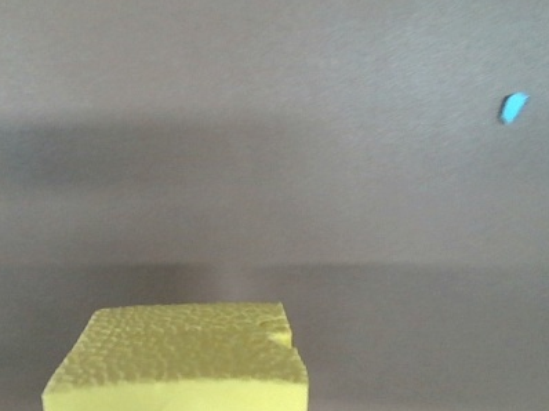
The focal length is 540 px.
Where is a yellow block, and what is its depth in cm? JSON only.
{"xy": [175, 403], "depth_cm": 11.4}
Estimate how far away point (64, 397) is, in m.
0.115
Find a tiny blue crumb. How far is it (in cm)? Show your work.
Pixel: (513, 104)
Opposite edges: (502, 121), (521, 92)
Size in pixels = √((521 − 502)² + (121 − 92)²) = 35 px
Physical size ≈ 1.4 cm
Depth = focal length × physical size / size in pixels = 540 × 1.4 / 35 = 21.6 cm
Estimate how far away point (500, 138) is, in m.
0.223
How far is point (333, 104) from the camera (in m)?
0.226
